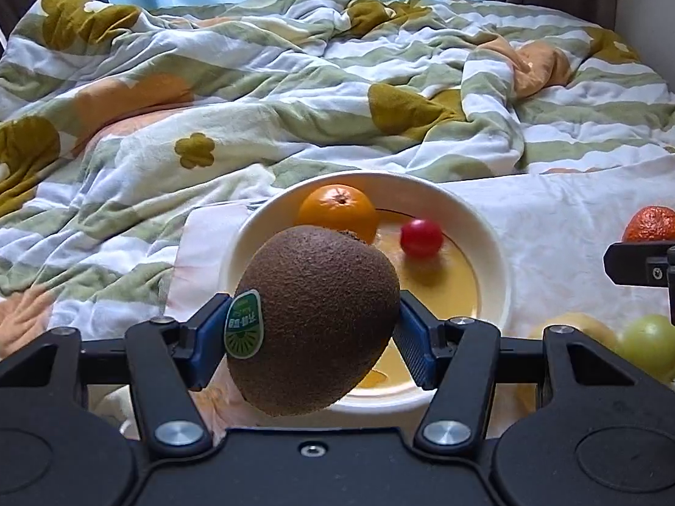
Relative to the green fruit at x=655, y=346, which way is the kiwi in the photo: right or left?
=> left
I need to know whether the red tomato at x=422, y=239 is too wide for fingers that open to 5.9 centimeters. Is it?
=> no
Pretend the robot grabs the green fruit at x=655, y=346 and brings it to the red tomato at x=422, y=239. Does the gripper carry it left or right in the frame?
=> left
which way does the red tomato at x=422, y=239 move in the image to get to the green fruit at x=655, y=346, up or down?
=> down
